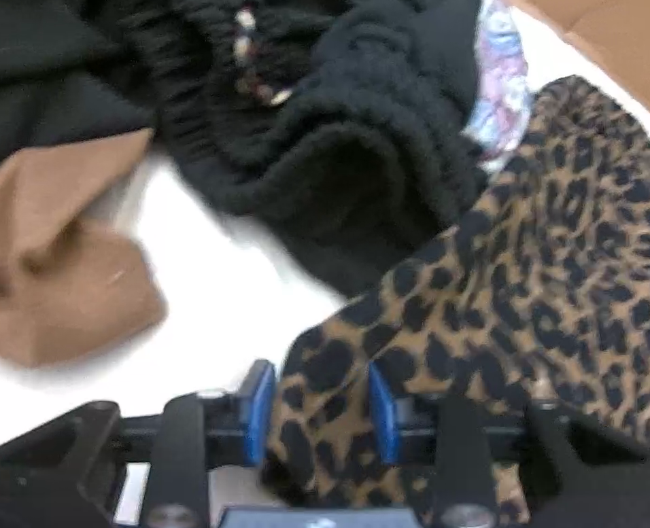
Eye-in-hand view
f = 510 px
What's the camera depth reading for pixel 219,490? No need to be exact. 148 mm
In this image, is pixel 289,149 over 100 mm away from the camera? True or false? True
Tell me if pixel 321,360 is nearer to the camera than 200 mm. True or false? True
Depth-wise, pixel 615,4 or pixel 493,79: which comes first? Pixel 493,79
